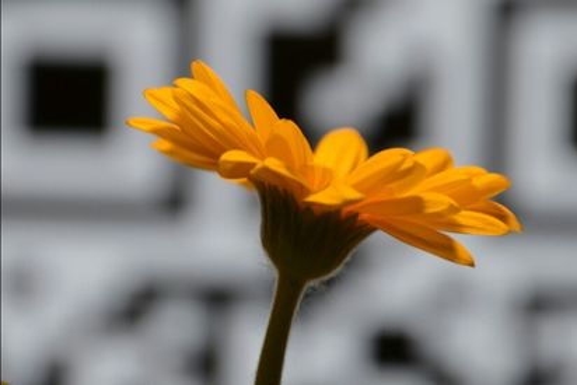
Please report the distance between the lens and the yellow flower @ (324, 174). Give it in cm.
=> around 35.6 cm
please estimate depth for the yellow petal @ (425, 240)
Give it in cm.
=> around 34.6 cm
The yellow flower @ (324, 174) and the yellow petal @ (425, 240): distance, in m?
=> around 0.025 m
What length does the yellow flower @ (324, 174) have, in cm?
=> around 7.6 cm
